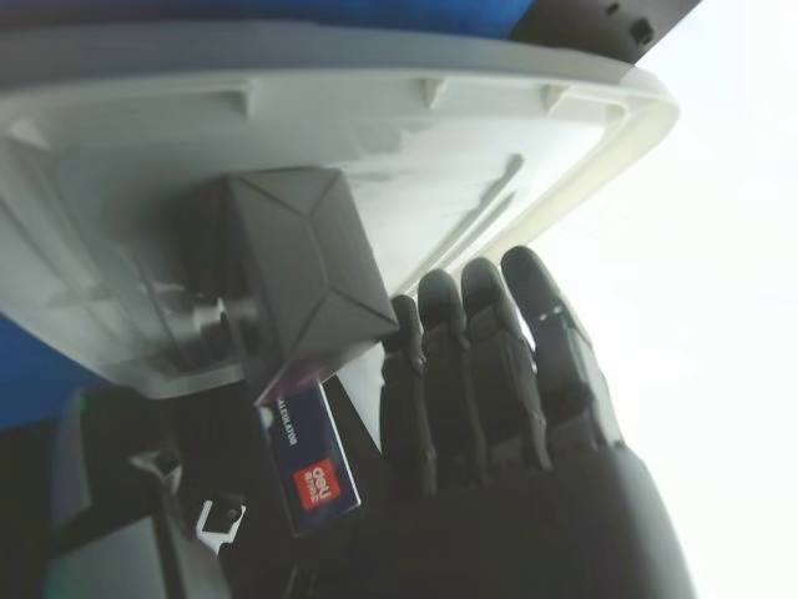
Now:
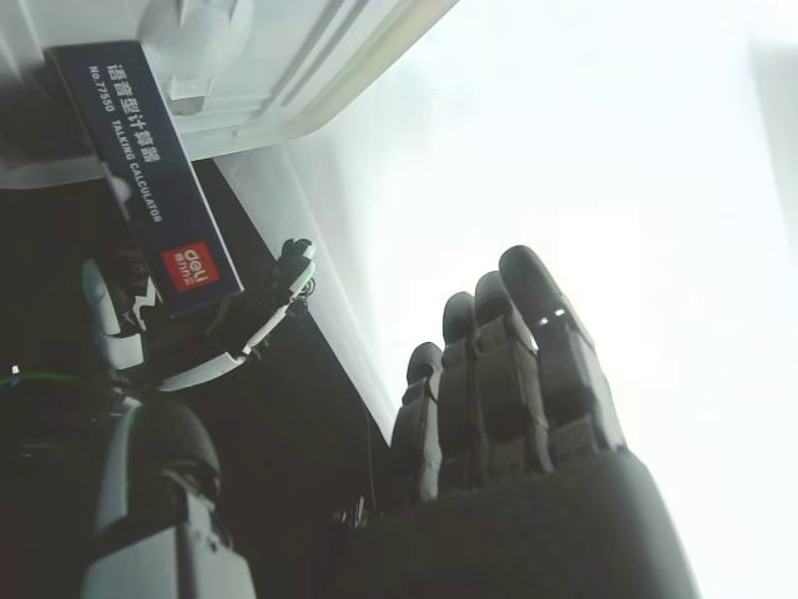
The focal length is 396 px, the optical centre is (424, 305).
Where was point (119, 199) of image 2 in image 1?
[264, 425]
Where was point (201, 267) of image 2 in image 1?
[325, 484]
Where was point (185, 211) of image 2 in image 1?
[315, 432]
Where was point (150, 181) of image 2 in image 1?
[290, 409]
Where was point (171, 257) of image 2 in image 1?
[301, 477]
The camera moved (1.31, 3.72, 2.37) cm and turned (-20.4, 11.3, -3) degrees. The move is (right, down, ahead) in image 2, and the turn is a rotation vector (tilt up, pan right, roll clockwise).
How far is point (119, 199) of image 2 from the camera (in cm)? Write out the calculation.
Same point in image 1: (264, 425)
Lens distortion: too large to triangulate
Depth ≈ 18.8 cm
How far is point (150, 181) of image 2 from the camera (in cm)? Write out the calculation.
Same point in image 1: (290, 409)
Lens distortion: too large to triangulate
Depth ≈ 19.3 cm
